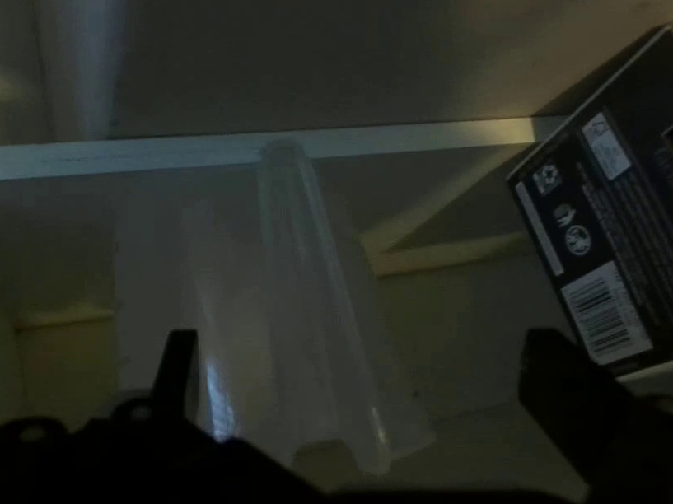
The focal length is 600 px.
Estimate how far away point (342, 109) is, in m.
0.237
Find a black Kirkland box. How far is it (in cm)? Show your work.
Pixel: (651, 191)
Edge pixels: (640, 48), (640, 369)
Span in the image = 369 - 48 = 321 px
Physical span ≈ 12.8 cm
Depth = focal length · physical span / span in the image = 600 · 12.8 / 321 = 23.9 cm
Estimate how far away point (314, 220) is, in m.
0.220
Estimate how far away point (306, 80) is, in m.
0.209
